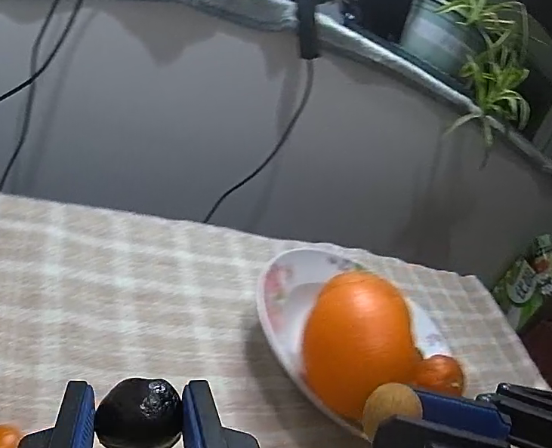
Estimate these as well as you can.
The photo places pixel <328, 192> at a depth of 25.0in.
Out of pixel <147, 78> and pixel <415, 172>, closest to the camera is pixel <147, 78>.
Of pixel <168, 180> and pixel <396, 26>, the one farther from the camera is pixel <396, 26>.
Seen from the camera, of pixel <424, 290> and pixel <359, 230> the further one is pixel <359, 230>.
Measured point to point, pixel <147, 78> and pixel <415, 172> are 16.1in apart.
The distance separating pixel <359, 230> and pixel <424, 290> is roughly 8.4in.
The distance from pixel <168, 180> to pixel <396, 26> is 18.6in.
